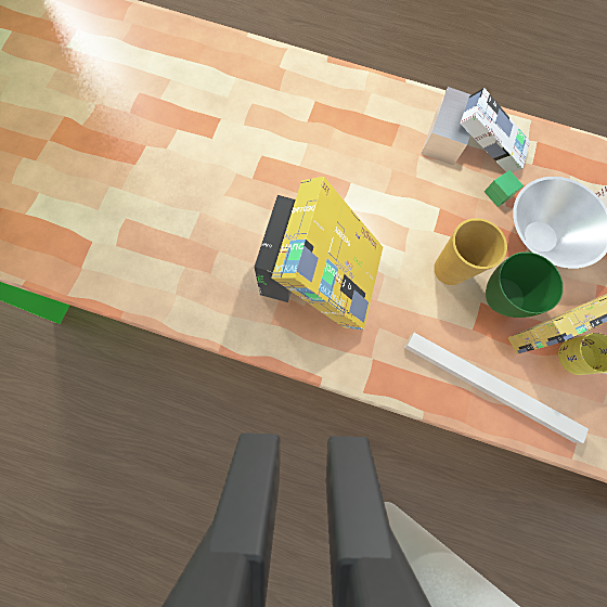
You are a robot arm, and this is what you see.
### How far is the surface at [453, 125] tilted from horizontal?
0°.

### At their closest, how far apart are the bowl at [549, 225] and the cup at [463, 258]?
5 cm.

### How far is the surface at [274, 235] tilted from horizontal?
0°.

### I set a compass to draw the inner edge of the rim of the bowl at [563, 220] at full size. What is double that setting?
13 cm.

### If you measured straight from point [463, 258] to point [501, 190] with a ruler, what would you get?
18 cm.

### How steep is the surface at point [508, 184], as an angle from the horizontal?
0°.

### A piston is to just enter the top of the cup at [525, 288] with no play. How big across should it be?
8 cm.

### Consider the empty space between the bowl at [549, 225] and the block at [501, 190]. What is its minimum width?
2 cm.

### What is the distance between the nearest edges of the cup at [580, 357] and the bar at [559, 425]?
6 cm.

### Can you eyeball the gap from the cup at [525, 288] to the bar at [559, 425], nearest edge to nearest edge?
8 cm.

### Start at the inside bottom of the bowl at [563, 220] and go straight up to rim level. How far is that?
5 cm.

